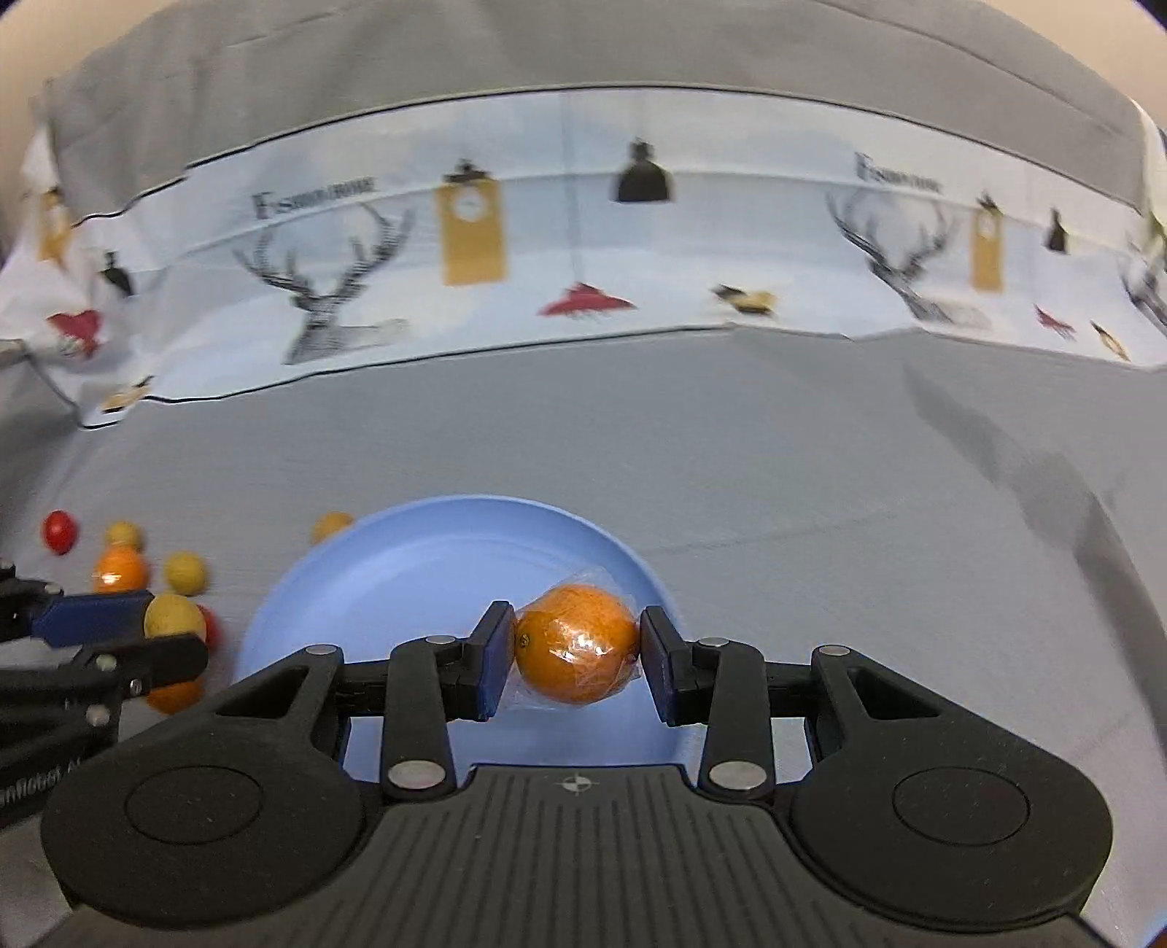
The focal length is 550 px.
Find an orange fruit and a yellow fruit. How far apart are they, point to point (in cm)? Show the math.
Orange fruit: at (577, 639), depth ≈ 12.6 cm
Yellow fruit: at (172, 613), depth ≈ 14.9 cm
Difference in the image plane ≈ 14.2 cm
Depth difference = 14.9 − 12.6 = 2.3 cm
Straight-line distance = √(difference in the image plane² + depth difference²) = √(14.2² + 2.3²) = 14.4 cm
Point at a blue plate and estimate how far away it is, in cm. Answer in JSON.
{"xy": [423, 567], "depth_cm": 26.4}
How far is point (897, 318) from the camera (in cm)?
45.6
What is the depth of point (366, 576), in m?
0.256
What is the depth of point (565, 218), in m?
0.478
